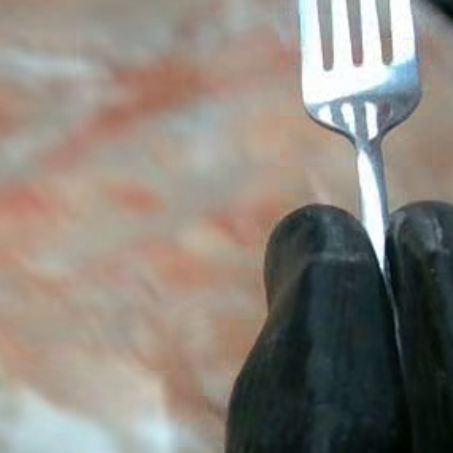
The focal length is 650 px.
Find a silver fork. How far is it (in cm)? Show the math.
Pixel: (363, 99)
Endpoints: (302, 94), (419, 82)
Size in pixels = sqrt((419 - 302)**2 + (94 - 82)**2) = 118 px
Actual size ~ 2.2 cm
Depth = focal length * actual size / size in pixels = 650 * 2.2 / 118 = 12.1 cm
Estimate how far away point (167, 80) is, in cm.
40.7
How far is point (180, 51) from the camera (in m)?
0.44
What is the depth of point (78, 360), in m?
0.23
